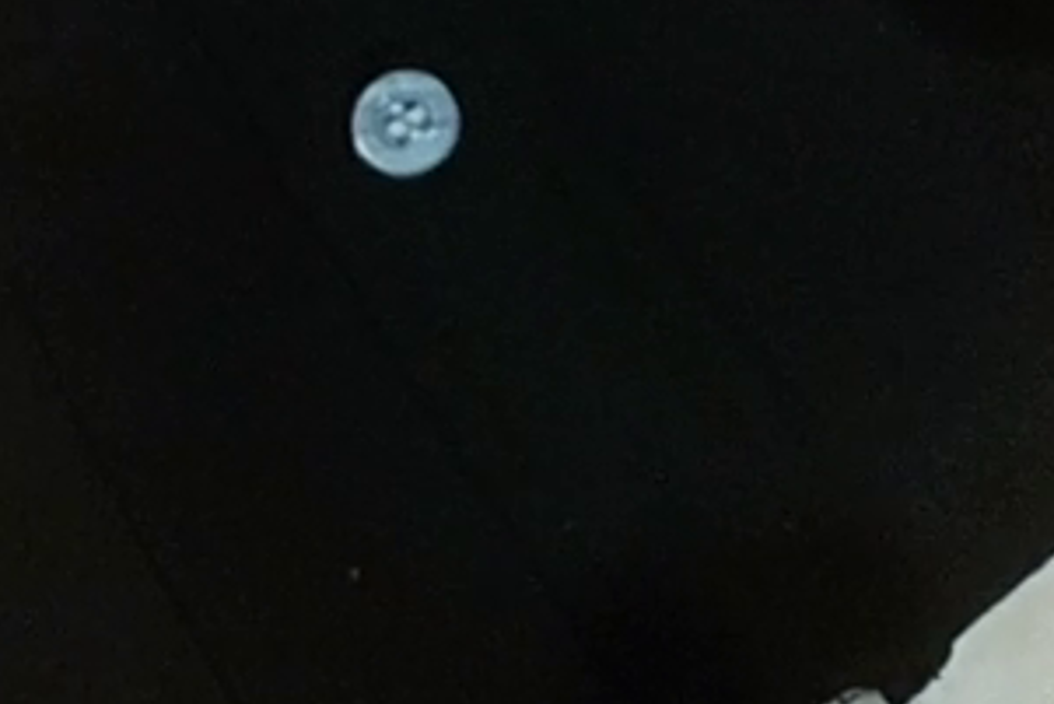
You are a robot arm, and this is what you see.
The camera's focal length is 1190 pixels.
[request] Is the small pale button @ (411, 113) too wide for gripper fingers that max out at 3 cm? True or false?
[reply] False.
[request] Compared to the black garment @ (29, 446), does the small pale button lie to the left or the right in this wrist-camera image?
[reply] Right.
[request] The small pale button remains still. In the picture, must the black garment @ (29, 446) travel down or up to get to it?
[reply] Up.
